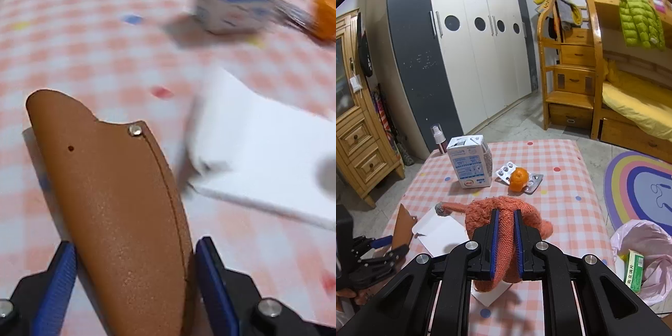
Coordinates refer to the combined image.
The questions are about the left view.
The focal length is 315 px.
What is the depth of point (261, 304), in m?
0.074
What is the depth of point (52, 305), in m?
0.087
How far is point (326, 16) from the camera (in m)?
0.217
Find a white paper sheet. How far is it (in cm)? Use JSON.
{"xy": [304, 166], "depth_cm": 15.5}
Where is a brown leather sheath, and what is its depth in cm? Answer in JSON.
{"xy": [116, 233], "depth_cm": 11.8}
